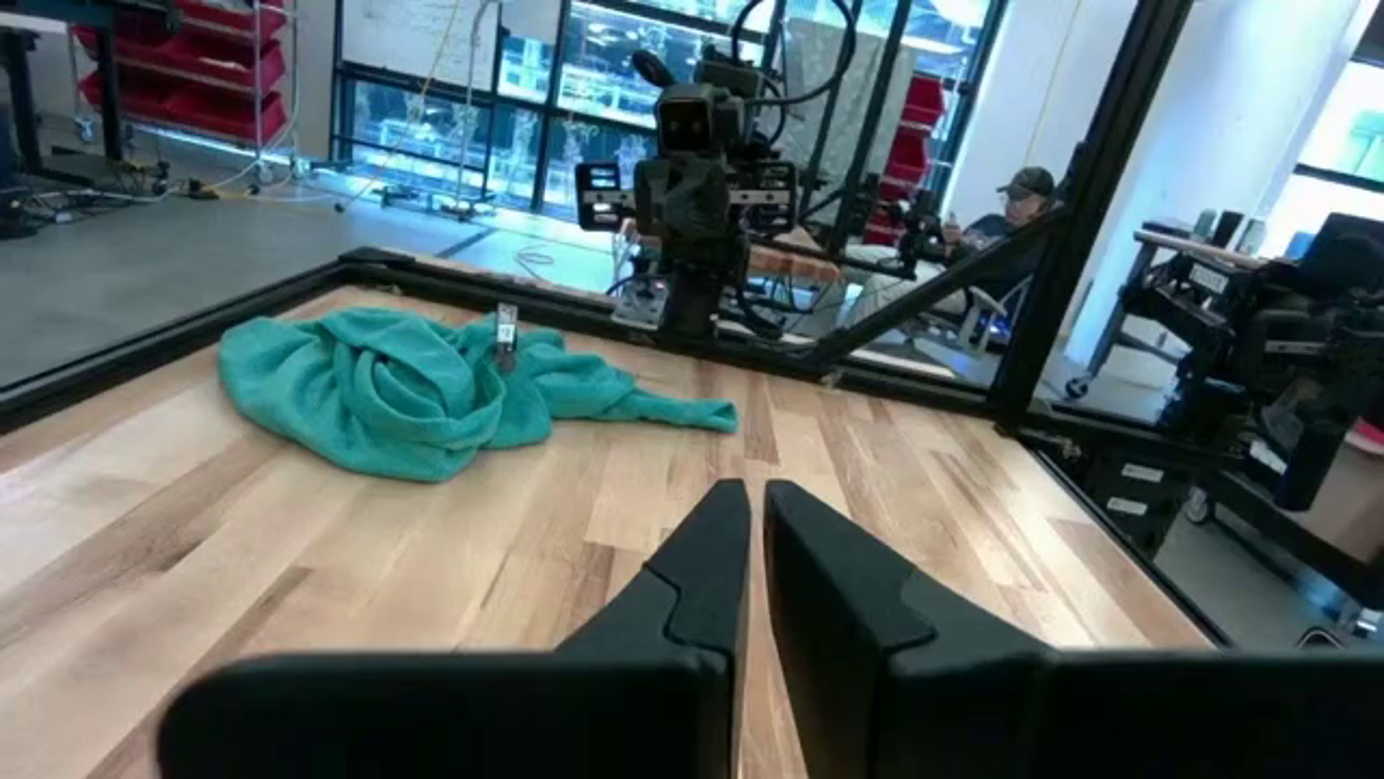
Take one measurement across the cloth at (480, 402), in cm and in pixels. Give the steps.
Real span ≈ 38.2 cm
Opposite edges: (223, 379), (736, 425)
Span in pixels = √((736 - 223)² + (425 - 379)²) = 515 px
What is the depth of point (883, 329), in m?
0.797
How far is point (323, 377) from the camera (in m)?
0.466
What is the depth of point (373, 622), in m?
0.319
